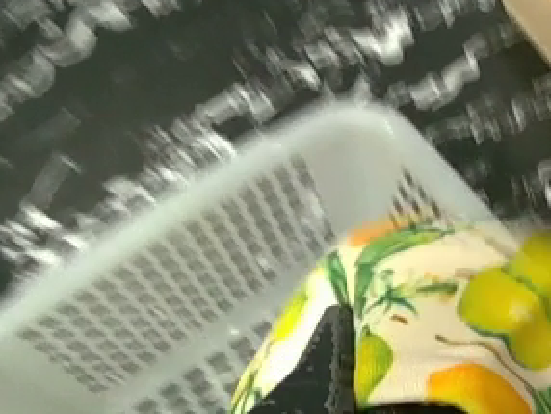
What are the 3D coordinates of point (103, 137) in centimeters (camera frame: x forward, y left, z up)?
(52.2, 11.3, 4.6)

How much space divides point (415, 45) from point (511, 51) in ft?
0.217

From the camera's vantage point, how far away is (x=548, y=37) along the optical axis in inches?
19.26

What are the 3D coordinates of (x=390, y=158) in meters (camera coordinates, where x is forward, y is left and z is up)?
(0.382, -0.059, 0.024)

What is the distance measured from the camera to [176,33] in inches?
21.60

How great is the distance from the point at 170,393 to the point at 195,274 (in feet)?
0.261

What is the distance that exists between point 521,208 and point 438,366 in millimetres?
372

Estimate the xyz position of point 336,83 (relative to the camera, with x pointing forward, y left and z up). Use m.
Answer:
(0.513, -0.042, 0.083)

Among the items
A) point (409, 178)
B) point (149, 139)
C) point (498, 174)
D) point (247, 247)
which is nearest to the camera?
point (409, 178)

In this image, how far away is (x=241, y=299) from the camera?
44.1 cm

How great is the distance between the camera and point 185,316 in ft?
1.400

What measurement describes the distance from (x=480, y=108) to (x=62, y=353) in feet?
0.968

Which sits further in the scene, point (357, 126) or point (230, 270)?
point (230, 270)

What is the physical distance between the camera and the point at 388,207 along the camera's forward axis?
0.408 metres

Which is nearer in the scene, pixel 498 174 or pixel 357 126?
pixel 357 126

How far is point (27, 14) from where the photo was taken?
0.574 m

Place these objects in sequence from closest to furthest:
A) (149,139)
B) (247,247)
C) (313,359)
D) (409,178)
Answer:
(313,359)
(409,178)
(247,247)
(149,139)

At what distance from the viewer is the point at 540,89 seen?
19.24 inches

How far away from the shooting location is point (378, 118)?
37.6cm

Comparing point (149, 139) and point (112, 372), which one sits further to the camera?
point (149, 139)

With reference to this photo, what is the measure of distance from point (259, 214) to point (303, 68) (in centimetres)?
15.8

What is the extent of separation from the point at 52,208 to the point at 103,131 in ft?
0.201

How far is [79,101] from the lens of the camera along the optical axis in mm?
537
